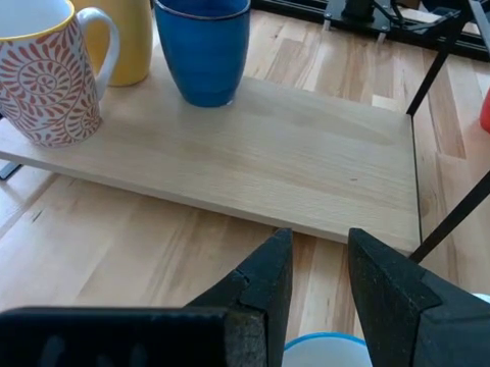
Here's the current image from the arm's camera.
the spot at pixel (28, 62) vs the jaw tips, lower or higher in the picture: higher
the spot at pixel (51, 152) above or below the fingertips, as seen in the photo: above
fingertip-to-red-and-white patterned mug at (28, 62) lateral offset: 196mm to the left
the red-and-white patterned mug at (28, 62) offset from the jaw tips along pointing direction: 146mm
